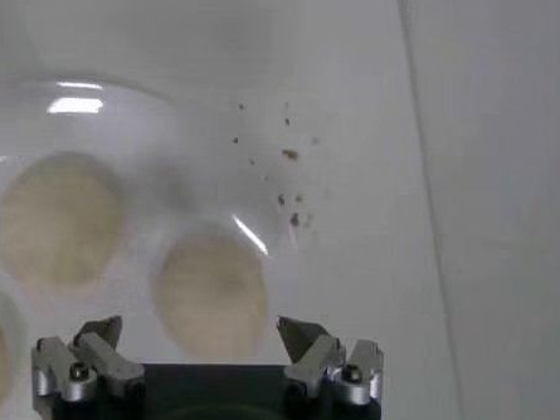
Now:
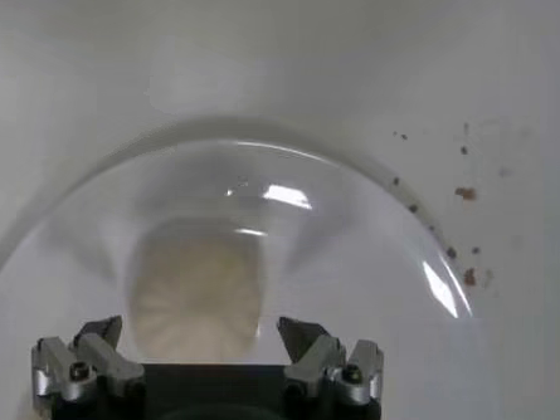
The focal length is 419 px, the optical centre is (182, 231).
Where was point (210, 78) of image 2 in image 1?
[78, 39]
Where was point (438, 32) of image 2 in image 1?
[264, 30]
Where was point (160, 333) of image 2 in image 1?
[24, 258]
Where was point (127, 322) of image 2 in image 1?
out of view
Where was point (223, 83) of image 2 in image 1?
[89, 44]
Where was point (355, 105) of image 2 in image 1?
[202, 76]
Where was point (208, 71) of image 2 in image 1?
[76, 32]
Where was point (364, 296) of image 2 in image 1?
[211, 228]
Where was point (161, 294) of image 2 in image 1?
[26, 221]
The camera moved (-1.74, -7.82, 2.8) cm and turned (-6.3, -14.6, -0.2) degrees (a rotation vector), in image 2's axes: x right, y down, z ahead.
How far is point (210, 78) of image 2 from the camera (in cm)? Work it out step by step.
In image 1: (78, 39)
Lens distortion: small
With the camera's turn undone = (78, 39) rotated by (6.3, 14.6, 0.2) degrees = (185, -13)
Shift in y = -13 − 78 = -91 px
Pixels from centre = -13 − 231 = -244 px
Depth = (focal length × move down − pixels from centre × move ahead) / shift = (419 × (-7.82) − (-244) × 2.8) / (-91) = (-3276.58 − (-683.2)) / (-91) = -2593.38 / (-91) = 28.5 cm
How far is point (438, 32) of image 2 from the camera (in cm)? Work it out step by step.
In image 1: (264, 30)
Lens distortion: small
With the camera's turn undone = (264, 30) rotated by (6.3, 14.6, 0.2) degrees = (394, -52)
Shift in y = -52 − 32 = -84 px
Pixels from centre = -52 − 231 = -283 px
Depth = (focal length × move down − pixels from centre × move ahead) / shift = (419 × (-7.82) − (-283) × 2.8) / (-84) = (-3276.58 − (-792.4)) / (-84) = -2484.18 / (-84) = 29.6 cm
